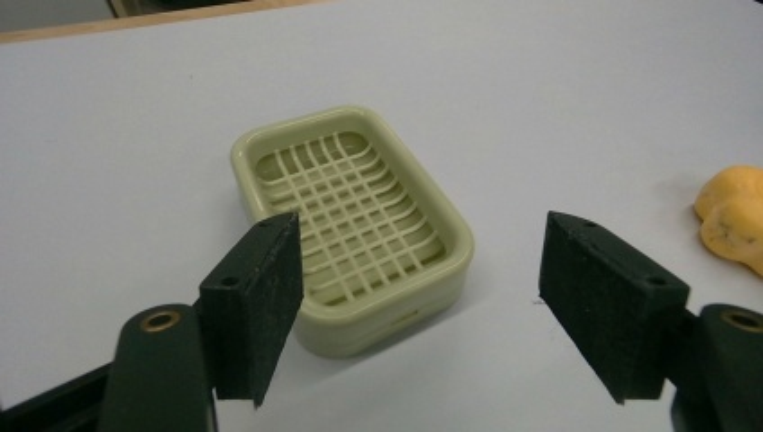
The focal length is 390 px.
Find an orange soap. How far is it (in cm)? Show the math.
Position in the image: (733, 216)
Edge pixels: (727, 168), (727, 260)
Size in pixels = 260 - 168 = 92 px
Actual size ≈ 4.9 cm
Distance = focal length × actual size / size in pixels = 390 × 4.9 / 92 = 20.8 cm
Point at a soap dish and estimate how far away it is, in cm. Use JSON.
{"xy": [351, 224], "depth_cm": 19.3}
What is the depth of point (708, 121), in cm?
28.9
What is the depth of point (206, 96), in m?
0.277
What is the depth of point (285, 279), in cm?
8.9
